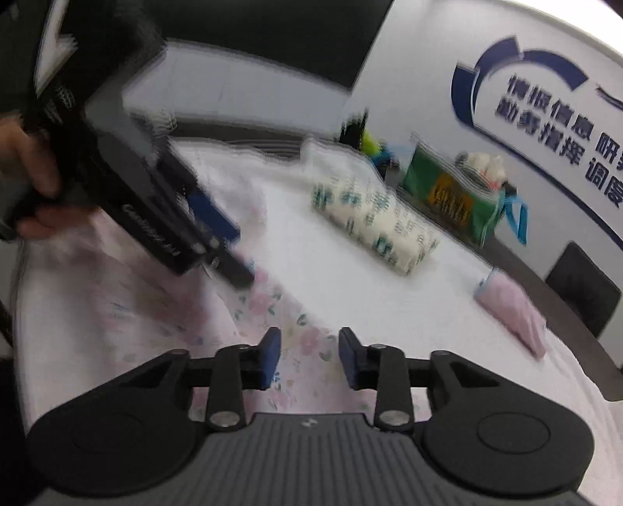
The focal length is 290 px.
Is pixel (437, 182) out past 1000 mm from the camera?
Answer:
no
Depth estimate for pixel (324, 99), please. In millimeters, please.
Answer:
Maybe 2380 mm.
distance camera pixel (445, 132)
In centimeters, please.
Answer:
About 241.7 cm.
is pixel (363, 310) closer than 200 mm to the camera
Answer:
no
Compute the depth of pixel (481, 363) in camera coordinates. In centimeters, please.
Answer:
I'd say 30.1 cm.
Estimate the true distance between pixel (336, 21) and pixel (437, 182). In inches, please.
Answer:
Approximately 85.7 in.
